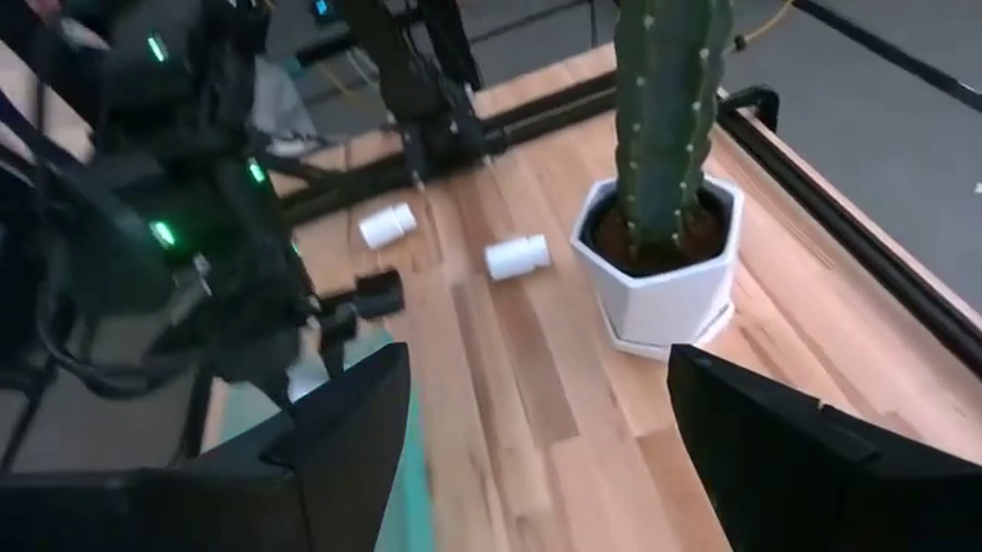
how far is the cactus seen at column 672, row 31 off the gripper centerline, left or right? It comes to 8.4 cm to the right.
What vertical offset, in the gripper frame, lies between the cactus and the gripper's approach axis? That's 8.7 cm up, gripper frame.
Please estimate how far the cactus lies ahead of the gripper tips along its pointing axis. Something like 20.6 cm.
